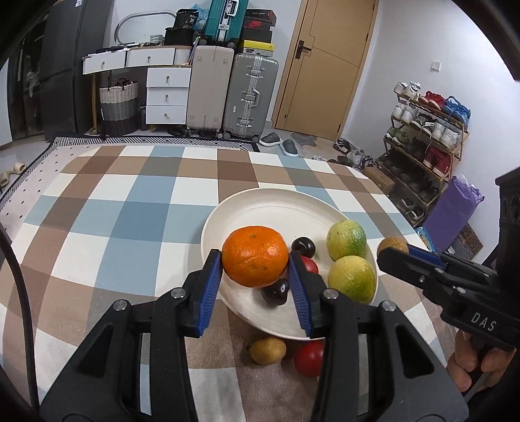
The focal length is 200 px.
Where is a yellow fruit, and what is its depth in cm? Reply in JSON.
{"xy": [268, 351], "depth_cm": 12.8}
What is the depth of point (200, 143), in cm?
160.2
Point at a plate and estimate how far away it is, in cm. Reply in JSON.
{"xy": [293, 213], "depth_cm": 30.6}
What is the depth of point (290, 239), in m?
0.261
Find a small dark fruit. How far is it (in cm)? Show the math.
Position in the image: (304, 245)
Endpoints: (293, 240), (315, 252)
Apparent size = sqrt((315 - 293)**2 + (252 - 240)**2) = 25 px
Real size ~ 3.0 cm
Depth = focal length * real size / apparent size = 200 * 3.0 / 25 = 24.0 cm
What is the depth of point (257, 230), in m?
0.129
